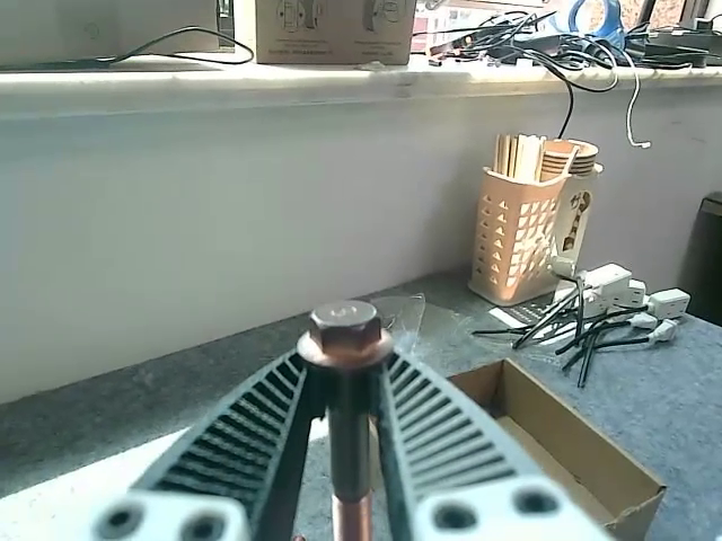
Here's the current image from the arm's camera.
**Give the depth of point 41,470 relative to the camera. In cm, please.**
~38.1 centimeters

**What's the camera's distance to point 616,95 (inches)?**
~30.0 inches

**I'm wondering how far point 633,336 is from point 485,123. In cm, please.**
~31.1 centimeters

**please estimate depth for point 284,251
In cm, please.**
~55.2 centimeters

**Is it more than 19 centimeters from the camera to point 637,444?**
Yes

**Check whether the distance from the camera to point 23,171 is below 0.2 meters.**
No

